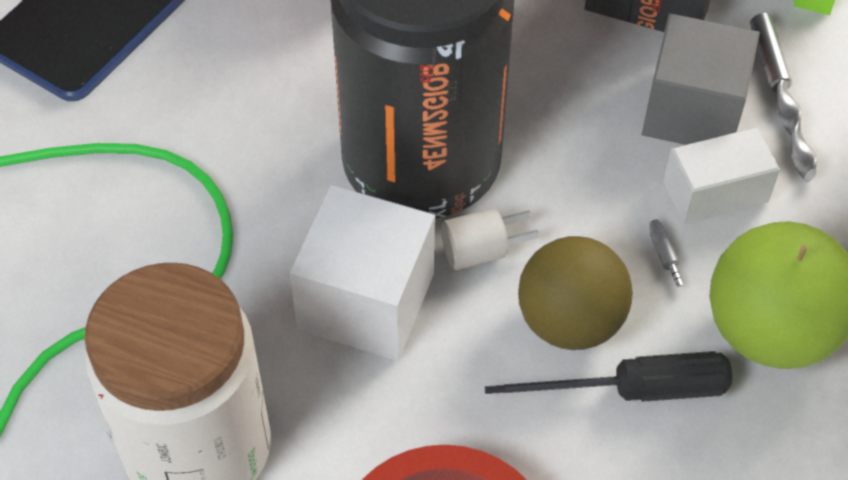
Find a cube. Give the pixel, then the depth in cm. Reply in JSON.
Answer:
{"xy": [699, 81], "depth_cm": 78.1}

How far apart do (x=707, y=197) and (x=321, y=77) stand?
0.230m

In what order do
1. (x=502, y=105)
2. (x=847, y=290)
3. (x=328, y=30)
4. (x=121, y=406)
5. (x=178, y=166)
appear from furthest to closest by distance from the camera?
(x=328, y=30) > (x=178, y=166) > (x=502, y=105) > (x=847, y=290) > (x=121, y=406)

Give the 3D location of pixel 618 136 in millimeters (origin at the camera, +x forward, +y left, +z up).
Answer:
(823, -108, 58)

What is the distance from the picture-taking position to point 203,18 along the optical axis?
869 mm

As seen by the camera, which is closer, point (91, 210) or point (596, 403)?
point (596, 403)

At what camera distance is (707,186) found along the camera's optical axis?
2.512ft

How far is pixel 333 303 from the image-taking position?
2.358 ft

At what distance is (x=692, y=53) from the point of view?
79.1cm

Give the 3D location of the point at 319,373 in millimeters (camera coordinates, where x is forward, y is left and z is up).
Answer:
(741, 52, -67)

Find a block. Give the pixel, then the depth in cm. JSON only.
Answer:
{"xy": [363, 272], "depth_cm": 70.9}

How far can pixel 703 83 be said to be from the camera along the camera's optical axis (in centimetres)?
78.0

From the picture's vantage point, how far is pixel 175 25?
0.866 meters

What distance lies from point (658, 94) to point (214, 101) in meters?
0.248

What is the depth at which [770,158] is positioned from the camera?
77.5 centimetres

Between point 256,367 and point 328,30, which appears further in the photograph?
point 328,30

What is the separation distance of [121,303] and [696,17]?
1.278 ft

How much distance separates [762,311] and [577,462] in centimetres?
11.4

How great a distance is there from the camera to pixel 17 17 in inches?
33.79
